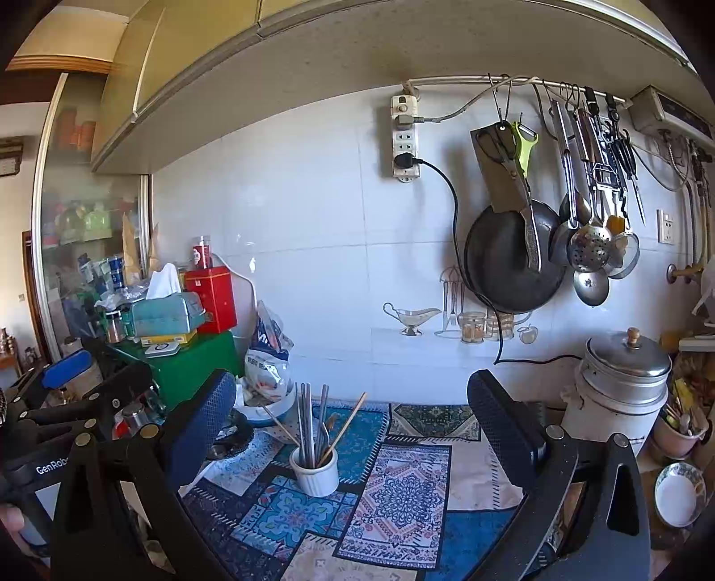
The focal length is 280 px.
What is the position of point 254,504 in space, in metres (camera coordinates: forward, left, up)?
(0.420, 0.195, -0.428)

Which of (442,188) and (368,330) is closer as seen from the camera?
(442,188)

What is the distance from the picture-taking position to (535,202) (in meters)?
0.415

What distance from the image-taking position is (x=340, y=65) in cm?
41.6

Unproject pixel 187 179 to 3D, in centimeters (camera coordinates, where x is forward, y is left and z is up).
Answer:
(78.4, 57.0, 40.5)

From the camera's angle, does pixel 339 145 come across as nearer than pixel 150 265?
Yes

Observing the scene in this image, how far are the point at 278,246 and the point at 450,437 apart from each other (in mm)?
666

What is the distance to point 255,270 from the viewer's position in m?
0.752

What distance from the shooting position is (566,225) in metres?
0.389

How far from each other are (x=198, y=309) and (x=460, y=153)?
2.546 ft

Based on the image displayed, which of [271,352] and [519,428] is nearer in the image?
[519,428]

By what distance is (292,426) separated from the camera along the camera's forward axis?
2.240ft

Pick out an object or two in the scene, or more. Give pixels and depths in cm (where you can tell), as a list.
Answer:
- bowl [677, 494]
- utensil cup [679, 429]
- white steel-lidded pot [621, 389]
- wok [510, 263]: 45.6 cm

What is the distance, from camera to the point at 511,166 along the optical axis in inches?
15.80

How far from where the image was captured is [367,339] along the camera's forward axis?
681 mm

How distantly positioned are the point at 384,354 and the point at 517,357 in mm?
334

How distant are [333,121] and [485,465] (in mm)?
885

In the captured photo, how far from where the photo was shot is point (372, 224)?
614 mm
